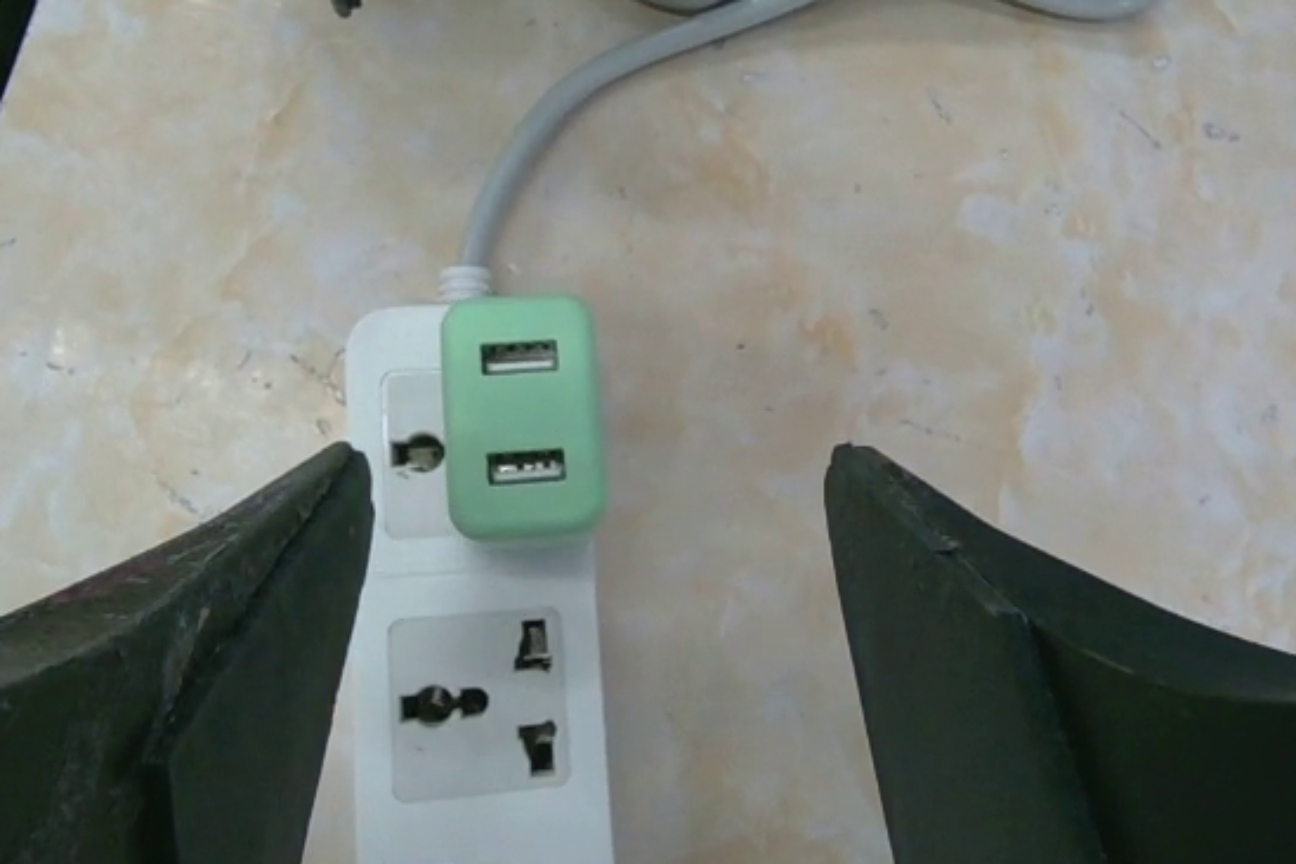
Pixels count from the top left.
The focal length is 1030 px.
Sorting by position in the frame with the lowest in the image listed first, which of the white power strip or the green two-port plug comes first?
the white power strip
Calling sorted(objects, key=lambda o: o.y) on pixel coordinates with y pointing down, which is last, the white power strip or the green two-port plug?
the white power strip
